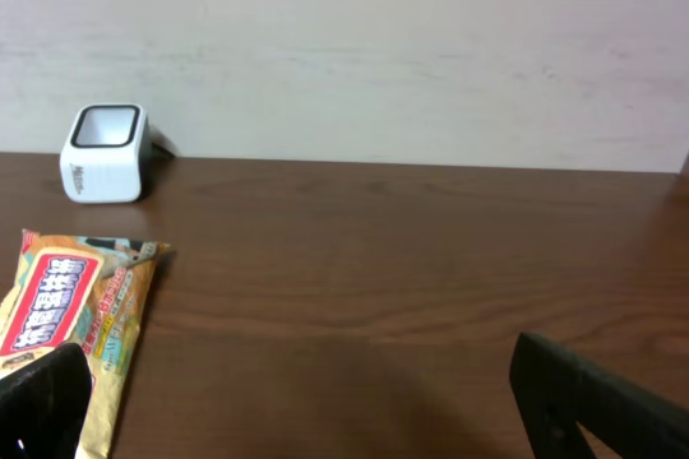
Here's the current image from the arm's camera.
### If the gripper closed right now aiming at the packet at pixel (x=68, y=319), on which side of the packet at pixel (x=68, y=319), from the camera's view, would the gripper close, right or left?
Right.

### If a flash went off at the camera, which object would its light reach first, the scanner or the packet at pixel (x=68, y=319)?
The packet.

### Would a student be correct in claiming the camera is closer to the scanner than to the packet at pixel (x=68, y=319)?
No.

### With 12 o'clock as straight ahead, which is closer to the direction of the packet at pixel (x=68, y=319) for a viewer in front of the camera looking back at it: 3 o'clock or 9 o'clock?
3 o'clock.

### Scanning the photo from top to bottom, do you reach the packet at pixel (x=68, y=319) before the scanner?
No.

